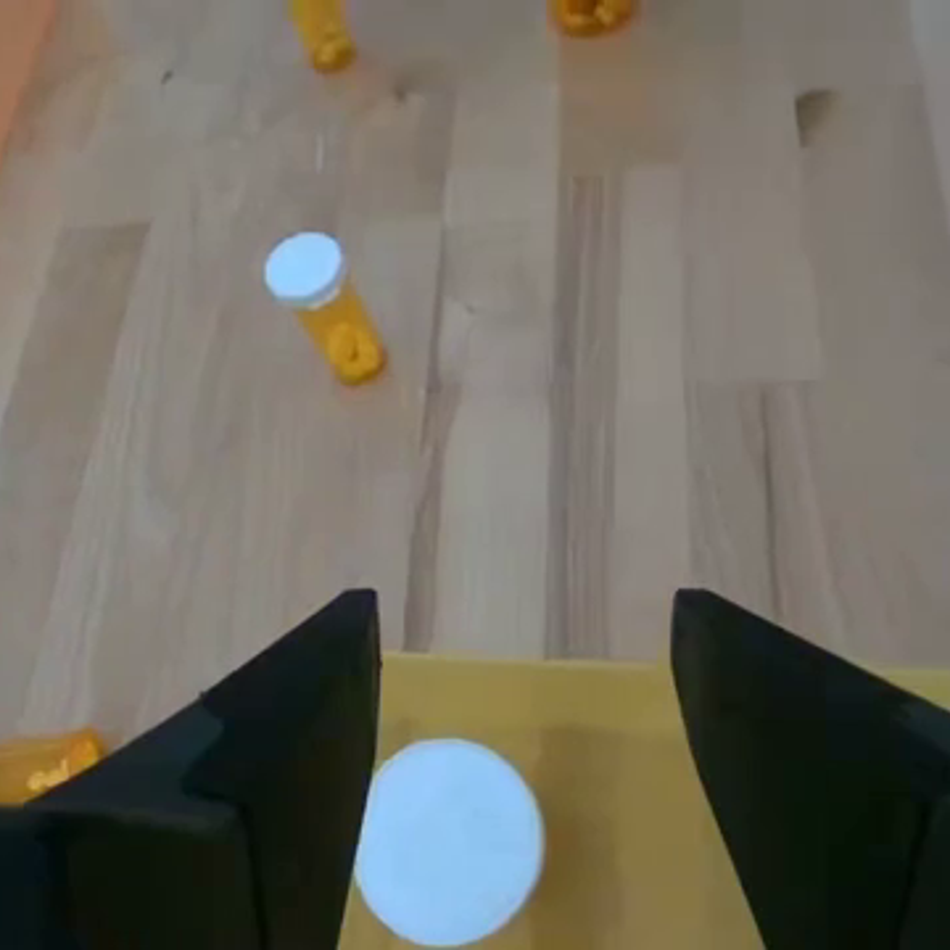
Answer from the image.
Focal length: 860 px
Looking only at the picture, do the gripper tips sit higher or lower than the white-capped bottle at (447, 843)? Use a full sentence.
In the picture, the gripper tips appear higher than the white-capped bottle at (447, 843).

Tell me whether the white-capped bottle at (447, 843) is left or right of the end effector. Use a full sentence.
With respect to the fingers, the white-capped bottle at (447, 843) is located on the left.

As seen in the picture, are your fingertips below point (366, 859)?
No.

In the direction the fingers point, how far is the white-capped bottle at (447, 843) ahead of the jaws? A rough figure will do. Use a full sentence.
Projected onto the approach axis, the distance from the fingertips to the white-capped bottle at (447, 843) comes to 6cm.

